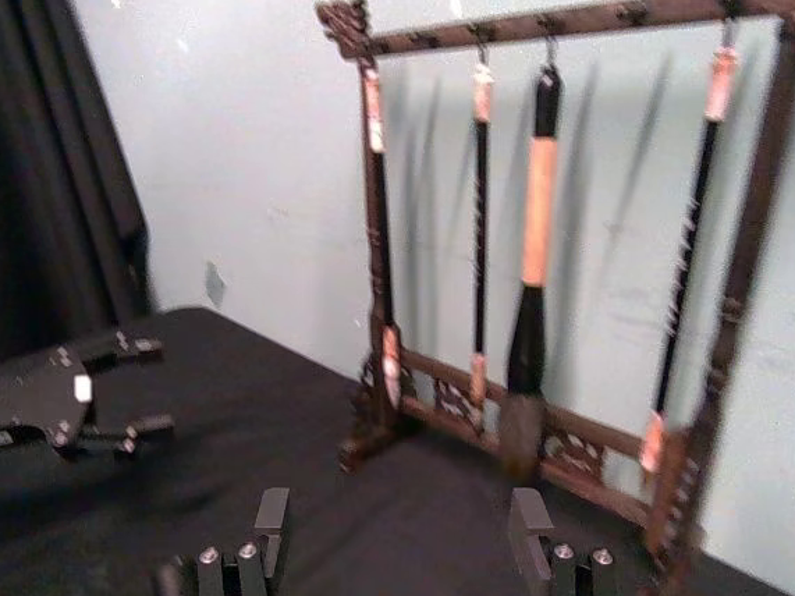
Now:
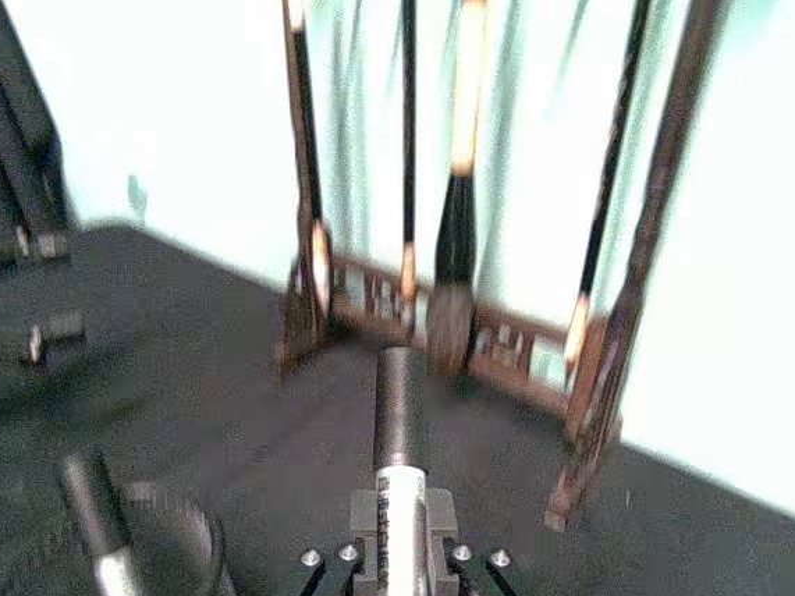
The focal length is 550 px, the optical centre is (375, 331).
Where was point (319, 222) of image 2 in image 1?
[390, 326]
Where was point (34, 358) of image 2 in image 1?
[128, 450]
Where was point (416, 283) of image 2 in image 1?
[487, 385]
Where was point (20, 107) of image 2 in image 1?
[117, 205]
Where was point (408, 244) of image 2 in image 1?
[479, 350]
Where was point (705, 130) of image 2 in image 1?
[775, 255]
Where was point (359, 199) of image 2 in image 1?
[428, 300]
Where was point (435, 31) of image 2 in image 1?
[504, 156]
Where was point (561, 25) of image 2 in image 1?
[627, 156]
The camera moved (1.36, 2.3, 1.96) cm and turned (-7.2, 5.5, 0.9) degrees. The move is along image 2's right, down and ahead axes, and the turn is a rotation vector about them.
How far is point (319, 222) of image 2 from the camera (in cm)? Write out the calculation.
In image 1: (390, 326)
Lens distortion: small
Corrected for the turn = (390, 326) rotated by (7.2, -5.5, -0.9) degrees = (336, 256)
Disparity in y = 256 - 222 = 34 px
Pixels from centre = 256 - 331 = -75 px
Depth = (focal length · move down - pixels from centre · move ahead) / disparity = (550 · 2.3 - (-75) · 1.96) / 34 = (1265 - (-147)) / 34 = 1412 / 34 = 41.5 cm
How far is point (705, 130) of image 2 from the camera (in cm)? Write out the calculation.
In image 1: (775, 255)
Lens distortion: small
Corrected for the turn = (775, 255) rotated by (7.2, -5.5, -0.9) degrees = (706, 184)
Disparity in y = 184 - 130 = 54 px
Pixels from centre = 184 - 331 = -147 px
Depth = (focal length · move down - pixels from centre · move ahead) / disparity = (550 · 2.3 - (-147) · 1.96) / 54 = (1265 - (-288.12)) / 54 = 1553.12 / 54 = 28.8 cm
